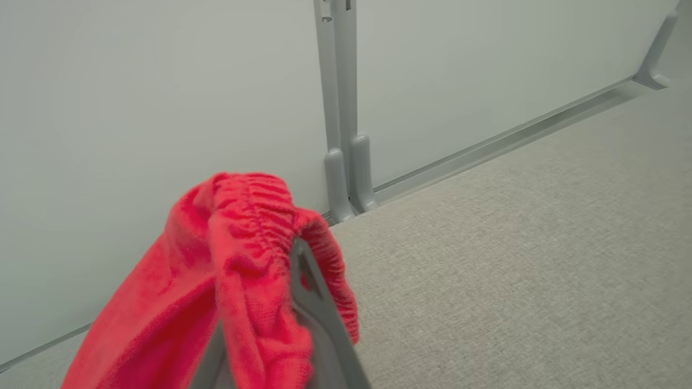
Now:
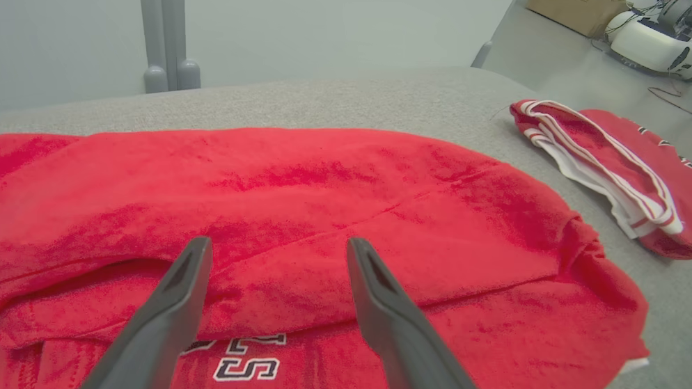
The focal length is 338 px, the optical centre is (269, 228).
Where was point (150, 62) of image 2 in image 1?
[329, 145]
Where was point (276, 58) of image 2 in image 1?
[436, 105]
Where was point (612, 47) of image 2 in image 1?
out of view
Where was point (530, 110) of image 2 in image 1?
out of view
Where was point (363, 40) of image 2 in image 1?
[526, 58]
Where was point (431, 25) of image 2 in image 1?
[602, 17]
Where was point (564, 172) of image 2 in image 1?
out of view
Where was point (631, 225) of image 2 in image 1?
out of view
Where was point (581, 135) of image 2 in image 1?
out of view
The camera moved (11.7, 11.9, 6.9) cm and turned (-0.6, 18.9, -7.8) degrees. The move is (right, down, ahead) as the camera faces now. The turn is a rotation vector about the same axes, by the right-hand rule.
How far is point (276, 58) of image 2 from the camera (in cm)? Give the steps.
In image 1: (436, 105)
Lens distortion: small
With the camera's turn undone = (436, 105) rotated by (0.6, -18.9, 7.8) degrees = (327, 128)
Disparity in y = 128 − 58 = 70 px
Pixels from centre = 128 − 228 = -100 px
Depth = (focal length × move down − pixels from centre × move ahead) ÷ disparity = (338 × 11.9 − (-100) × 6.9) ÷ 70 = (4022.2 − (-690)) ÷ 70 = 4712.2 ÷ 70 = 67.3 cm
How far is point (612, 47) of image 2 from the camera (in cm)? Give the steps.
In image 1: out of view, so can't triangulate
Depth ≈ 235.8 cm
